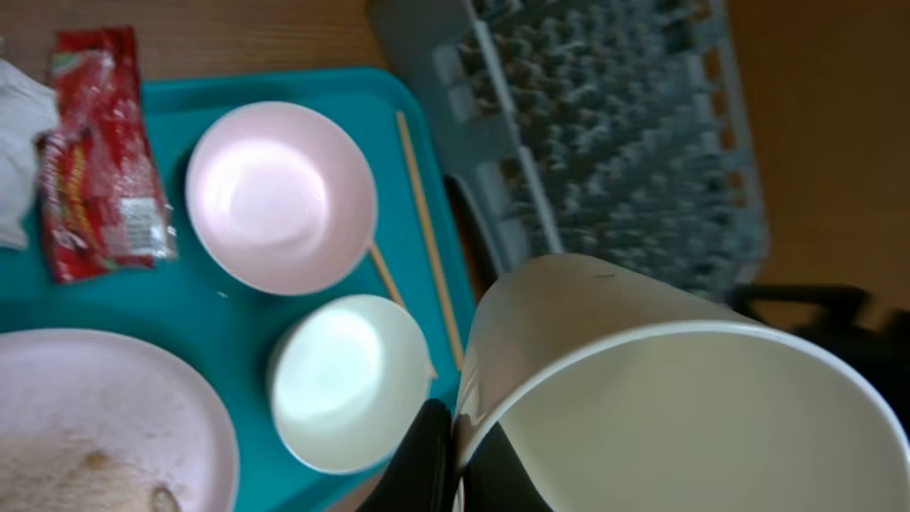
Please, the length of the red shiny snack wrapper?
The longest visible dimension of the red shiny snack wrapper is 5.0 in.

Depth check: which is nearer the camera, the red shiny snack wrapper or the white tissue?
In this photo, of the red shiny snack wrapper and the white tissue, the one closer to the camera is the white tissue.

